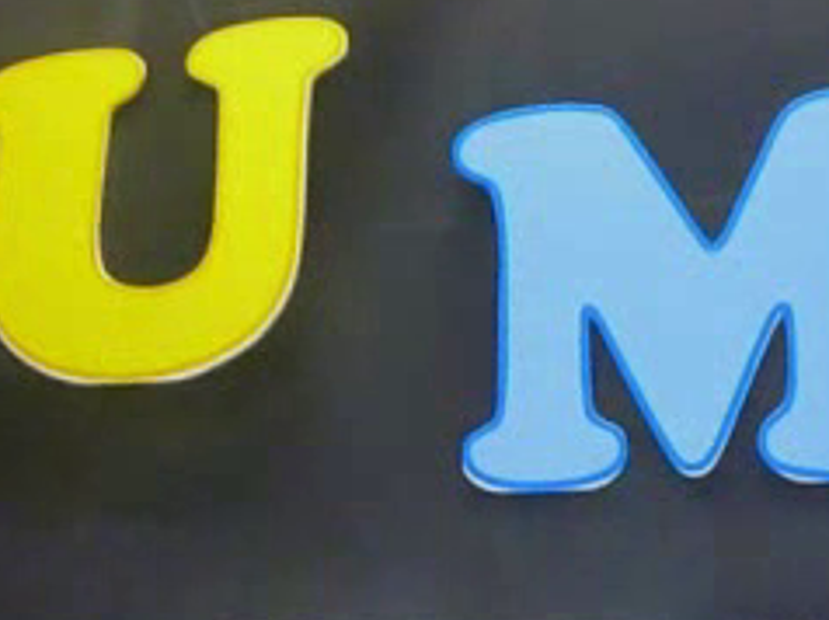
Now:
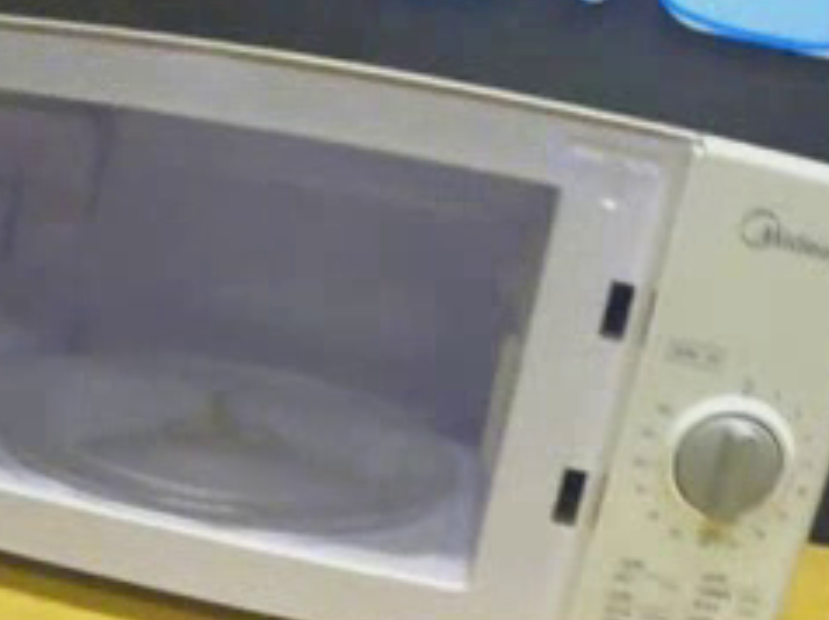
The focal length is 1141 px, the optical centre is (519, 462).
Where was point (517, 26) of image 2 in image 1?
[632, 516]
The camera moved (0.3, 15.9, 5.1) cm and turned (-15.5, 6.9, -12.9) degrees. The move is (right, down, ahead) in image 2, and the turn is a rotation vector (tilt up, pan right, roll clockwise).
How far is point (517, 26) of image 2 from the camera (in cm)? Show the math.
Same point in image 1: (632, 516)
Lens distortion: too large to triangulate
Depth by eye: about 67.1 cm
